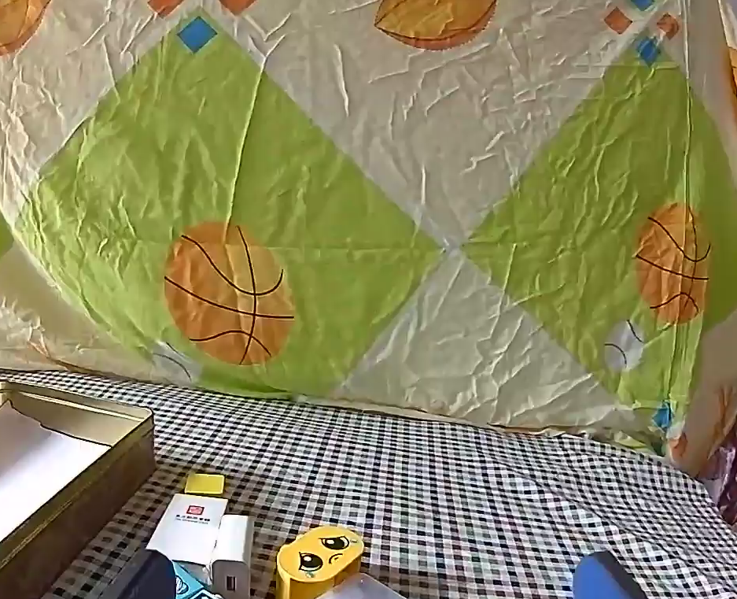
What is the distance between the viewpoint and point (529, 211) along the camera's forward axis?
0.529m

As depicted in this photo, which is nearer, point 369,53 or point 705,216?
point 369,53

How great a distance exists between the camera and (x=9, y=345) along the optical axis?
525mm

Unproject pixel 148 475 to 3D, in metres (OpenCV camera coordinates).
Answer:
(-0.184, 0.136, 0.350)

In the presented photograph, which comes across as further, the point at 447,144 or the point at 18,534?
the point at 447,144

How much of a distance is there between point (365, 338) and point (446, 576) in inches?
11.64

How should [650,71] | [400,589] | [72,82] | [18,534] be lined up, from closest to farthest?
[18,534], [400,589], [72,82], [650,71]

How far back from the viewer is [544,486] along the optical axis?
424 millimetres

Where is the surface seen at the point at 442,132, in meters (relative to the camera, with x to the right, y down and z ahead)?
(0.080, -0.189, 0.515)

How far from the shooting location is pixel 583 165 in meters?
0.526

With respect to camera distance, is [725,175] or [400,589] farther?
[725,175]

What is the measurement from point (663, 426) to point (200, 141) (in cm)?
67.3

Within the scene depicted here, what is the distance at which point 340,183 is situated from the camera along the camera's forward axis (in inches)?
20.21

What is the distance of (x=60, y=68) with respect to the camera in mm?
464

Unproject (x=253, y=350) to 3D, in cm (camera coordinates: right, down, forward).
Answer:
(-12.8, 5.5, 53.0)

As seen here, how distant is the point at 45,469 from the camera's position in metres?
0.318

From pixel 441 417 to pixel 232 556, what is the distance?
0.373 m

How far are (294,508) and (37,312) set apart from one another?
1.457 ft

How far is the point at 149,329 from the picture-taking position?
20.70 inches

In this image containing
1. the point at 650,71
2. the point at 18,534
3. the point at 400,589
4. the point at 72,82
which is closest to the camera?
the point at 18,534

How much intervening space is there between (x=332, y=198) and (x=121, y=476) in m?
0.344

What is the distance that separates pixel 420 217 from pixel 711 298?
42.3cm

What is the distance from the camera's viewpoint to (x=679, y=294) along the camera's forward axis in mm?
540
